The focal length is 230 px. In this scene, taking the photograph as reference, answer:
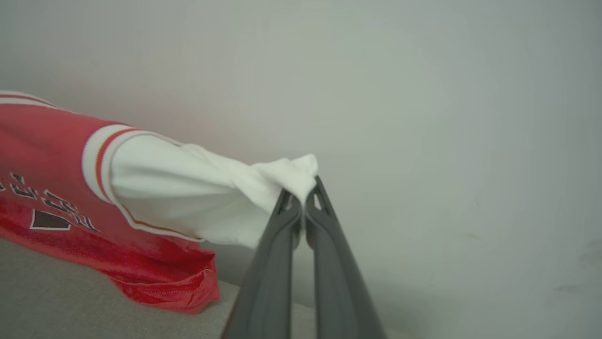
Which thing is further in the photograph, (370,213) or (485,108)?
(370,213)

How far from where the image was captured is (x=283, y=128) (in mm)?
266

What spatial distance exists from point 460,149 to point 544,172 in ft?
0.364

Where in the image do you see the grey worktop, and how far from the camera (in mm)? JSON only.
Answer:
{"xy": [57, 301], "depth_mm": 202}

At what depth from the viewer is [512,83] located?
213 millimetres

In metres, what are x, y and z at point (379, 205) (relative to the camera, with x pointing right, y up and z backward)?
(0.107, -0.051, -0.308)

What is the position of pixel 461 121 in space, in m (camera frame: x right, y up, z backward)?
(0.170, 0.049, -0.238)

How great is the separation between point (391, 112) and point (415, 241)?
0.204 metres

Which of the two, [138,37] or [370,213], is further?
[370,213]

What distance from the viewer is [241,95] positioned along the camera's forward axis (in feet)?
0.824

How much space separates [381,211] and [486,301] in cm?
29.7

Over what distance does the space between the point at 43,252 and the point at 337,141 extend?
0.346 meters

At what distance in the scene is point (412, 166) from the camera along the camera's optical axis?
272mm

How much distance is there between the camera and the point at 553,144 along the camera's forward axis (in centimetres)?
23.8

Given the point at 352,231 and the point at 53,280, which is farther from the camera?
the point at 352,231

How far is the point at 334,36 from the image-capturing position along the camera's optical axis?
211 mm

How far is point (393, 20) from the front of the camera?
0.199 m

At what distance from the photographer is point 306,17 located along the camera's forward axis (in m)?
0.206
